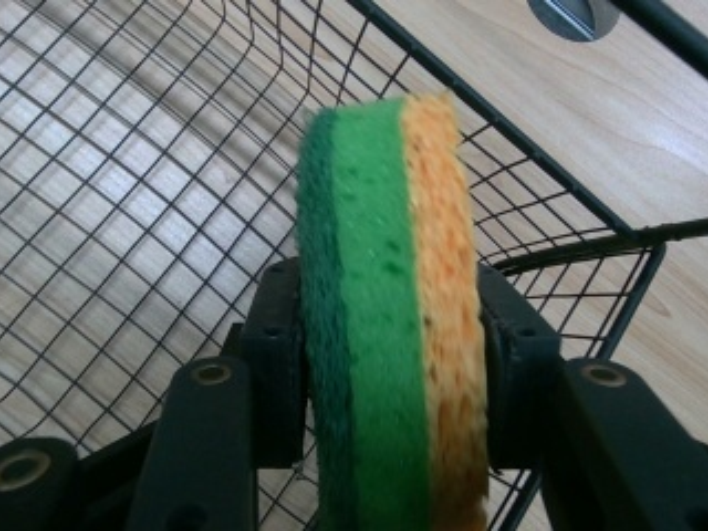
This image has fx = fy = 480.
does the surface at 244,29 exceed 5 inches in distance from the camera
yes
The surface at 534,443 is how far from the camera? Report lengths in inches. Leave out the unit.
3.0
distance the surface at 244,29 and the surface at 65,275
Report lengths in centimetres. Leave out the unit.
11.0
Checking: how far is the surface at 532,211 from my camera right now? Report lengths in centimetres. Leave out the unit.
19.8
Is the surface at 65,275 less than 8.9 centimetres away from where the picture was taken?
no
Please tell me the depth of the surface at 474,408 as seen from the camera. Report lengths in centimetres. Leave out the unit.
6.8
